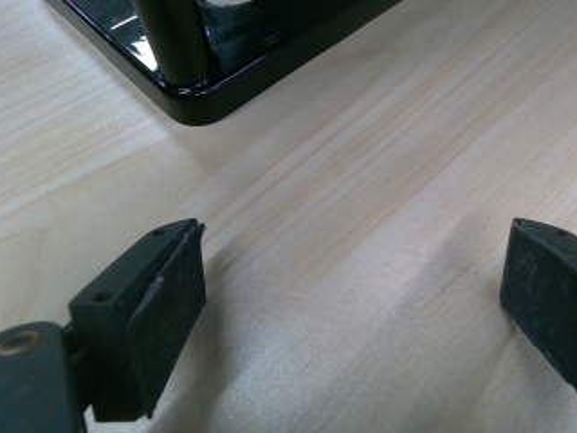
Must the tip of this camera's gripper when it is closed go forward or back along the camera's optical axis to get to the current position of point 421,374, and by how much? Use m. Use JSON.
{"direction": "back", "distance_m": 0.020}

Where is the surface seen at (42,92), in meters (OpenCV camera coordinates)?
(-0.086, -0.043, 0.143)

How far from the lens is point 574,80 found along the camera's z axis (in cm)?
13.5

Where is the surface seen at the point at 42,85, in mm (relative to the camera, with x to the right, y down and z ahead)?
(-87, -47, 145)

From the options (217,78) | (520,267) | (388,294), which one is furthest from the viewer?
(217,78)

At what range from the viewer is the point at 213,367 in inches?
3.80

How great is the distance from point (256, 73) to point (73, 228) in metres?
0.074

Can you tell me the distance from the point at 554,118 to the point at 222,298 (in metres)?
0.124

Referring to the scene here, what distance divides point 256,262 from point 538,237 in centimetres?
6.8

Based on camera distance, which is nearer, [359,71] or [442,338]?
[442,338]

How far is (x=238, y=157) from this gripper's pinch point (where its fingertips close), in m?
0.044

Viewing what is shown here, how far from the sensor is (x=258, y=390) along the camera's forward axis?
0.093 m

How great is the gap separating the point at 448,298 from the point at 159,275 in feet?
0.237

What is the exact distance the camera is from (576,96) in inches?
5.17

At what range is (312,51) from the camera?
0.469ft

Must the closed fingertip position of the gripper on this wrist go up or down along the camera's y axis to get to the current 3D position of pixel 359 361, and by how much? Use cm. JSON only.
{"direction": "down", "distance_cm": 2.8}

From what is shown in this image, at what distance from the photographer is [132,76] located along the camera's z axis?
0.139m

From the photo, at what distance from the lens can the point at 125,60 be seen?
13.6 centimetres

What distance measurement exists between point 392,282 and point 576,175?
2.78 inches

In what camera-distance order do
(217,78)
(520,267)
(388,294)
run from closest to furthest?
(520,267) → (388,294) → (217,78)

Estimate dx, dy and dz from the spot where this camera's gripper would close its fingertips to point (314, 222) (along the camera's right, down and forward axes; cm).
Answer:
(-1.0, -0.6, 0.1)

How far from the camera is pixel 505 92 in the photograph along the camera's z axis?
13.4 cm

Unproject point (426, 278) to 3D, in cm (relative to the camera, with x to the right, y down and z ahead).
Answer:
(3.7, 1.7, 10.4)

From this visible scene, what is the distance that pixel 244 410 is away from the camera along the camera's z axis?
0.092m

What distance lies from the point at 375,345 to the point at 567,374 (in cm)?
4.1

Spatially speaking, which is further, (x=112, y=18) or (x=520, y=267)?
(x=112, y=18)

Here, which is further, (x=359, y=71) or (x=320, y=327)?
(x=359, y=71)
